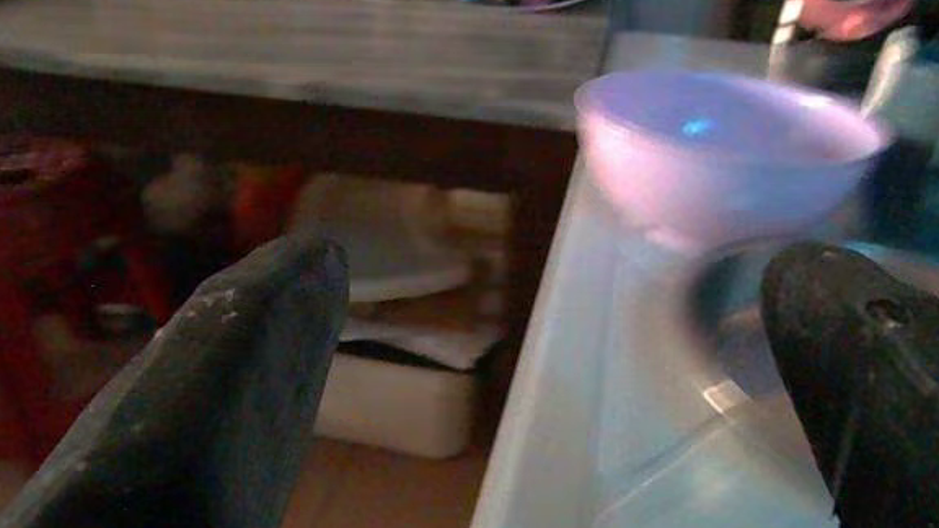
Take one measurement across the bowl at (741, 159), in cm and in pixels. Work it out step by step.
True span ~ 13.0 cm
Edge pixels: (586, 159), (874, 159)
Span in pixels = 874 - 586 = 288 px
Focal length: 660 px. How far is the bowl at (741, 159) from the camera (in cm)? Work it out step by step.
Distance from the camera = focal length * true span / span in pixels = 660 * 13.0 / 288 = 29.8 cm
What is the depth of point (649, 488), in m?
0.200
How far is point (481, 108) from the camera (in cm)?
53.8
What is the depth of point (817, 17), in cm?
74.3
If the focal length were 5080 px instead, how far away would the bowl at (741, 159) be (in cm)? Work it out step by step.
Distance from the camera = focal length * true span / span in pixels = 5080 * 13.0 / 288 = 229.3 cm
